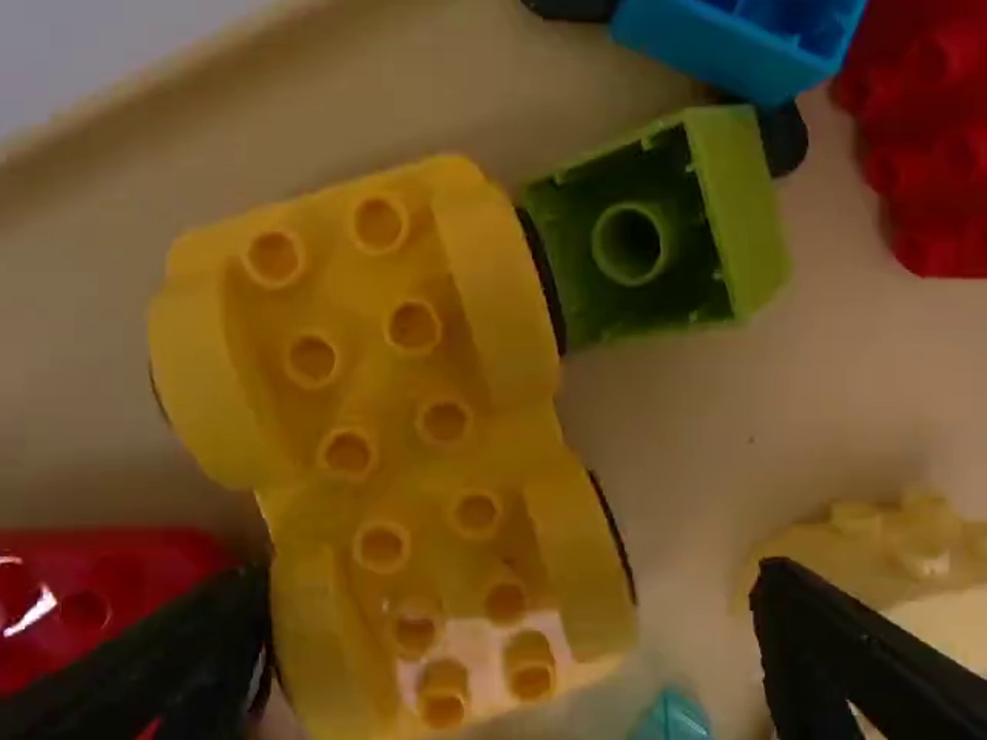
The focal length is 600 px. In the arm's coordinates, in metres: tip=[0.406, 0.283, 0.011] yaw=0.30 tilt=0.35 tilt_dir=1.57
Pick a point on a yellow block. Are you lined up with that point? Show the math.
Yellow block: at (355, 361)
Spot straight below the gripper: (509, 594)
Gap right in the picture ≈ -0.023 m
Gap up in the picture ≈ 0.037 m
Picture right, in the arm's axes = (cos(yaw), sin(yaw)) = (cos(0.30), sin(0.30)) = (0.955, 0.296)
Picture up, in the arm's axes = (-sin(yaw), cos(yaw)) = (-0.296, 0.955)
Move = gap right × picture right + gap up × picture up = -0.023 × (0.955, 0.296) + 0.037 × (-0.296, 0.955) = (-0.033, 0.029) m
Target = tip + move = (0.406, 0.283) + (-0.033, 0.029) = (0.373, 0.312) m
Length of the move = √((-0.033)² + 0.029²) = 0.044 m
Lined up (within 0.02 m)? 0.044 ≥ 0.02, so no
